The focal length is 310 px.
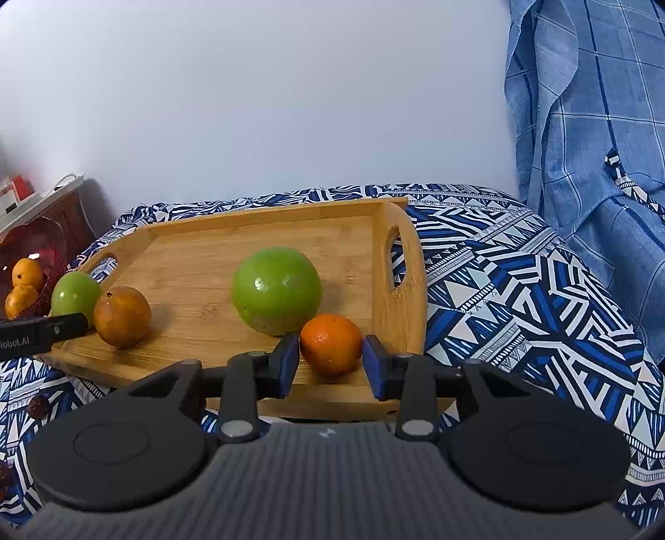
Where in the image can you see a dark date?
[38,406]

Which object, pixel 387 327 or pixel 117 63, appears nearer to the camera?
pixel 387 327

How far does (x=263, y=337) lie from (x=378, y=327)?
3.14 inches

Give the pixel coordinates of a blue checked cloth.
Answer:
(590, 125)

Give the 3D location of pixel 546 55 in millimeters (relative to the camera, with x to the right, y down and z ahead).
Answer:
(326, -318, 296)

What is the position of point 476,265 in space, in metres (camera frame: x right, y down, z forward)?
(0.139, -0.001, 0.271)

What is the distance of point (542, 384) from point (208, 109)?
0.622m

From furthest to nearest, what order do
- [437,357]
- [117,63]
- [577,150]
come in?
[117,63]
[577,150]
[437,357]

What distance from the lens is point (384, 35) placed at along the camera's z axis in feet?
1.320

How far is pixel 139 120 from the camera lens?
1.666 ft

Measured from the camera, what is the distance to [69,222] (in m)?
0.513

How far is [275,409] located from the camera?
0.152 metres

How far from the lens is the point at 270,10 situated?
15.22 inches

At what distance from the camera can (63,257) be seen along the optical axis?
0.340 metres

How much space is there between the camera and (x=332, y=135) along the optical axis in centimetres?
51.2

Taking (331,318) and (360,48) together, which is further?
(360,48)

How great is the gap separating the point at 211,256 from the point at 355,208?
0.559 feet

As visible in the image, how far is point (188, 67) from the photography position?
449 millimetres

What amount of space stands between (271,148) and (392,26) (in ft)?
1.022

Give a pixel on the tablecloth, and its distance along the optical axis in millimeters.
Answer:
(520, 299), 225 millimeters

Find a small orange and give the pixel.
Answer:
(331,343)
